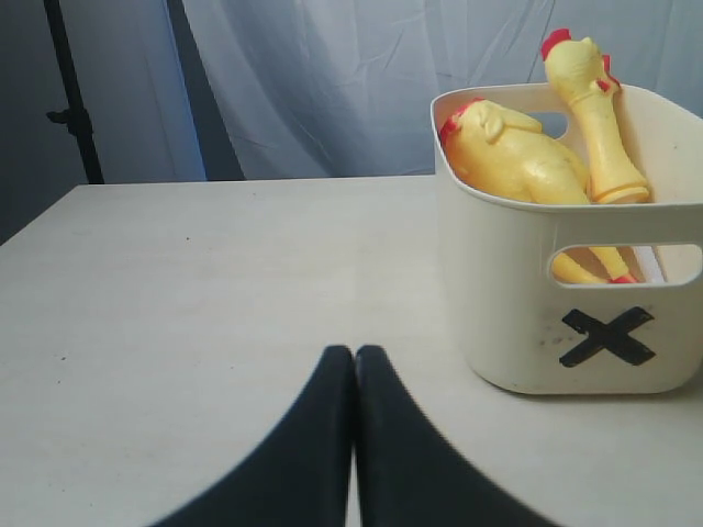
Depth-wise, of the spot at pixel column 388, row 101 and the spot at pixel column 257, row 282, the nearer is the spot at pixel column 257, row 282.
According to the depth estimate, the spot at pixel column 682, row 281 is 306 millimeters from the camera.
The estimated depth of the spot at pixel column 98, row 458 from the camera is 347 millimeters.
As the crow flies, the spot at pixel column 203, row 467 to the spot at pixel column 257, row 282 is 202 millimeters.
